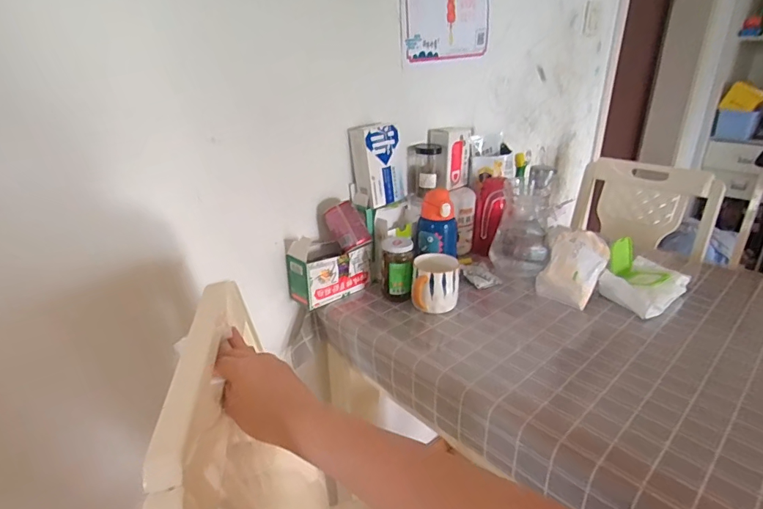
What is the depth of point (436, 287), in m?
0.79
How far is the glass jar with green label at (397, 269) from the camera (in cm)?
86.7
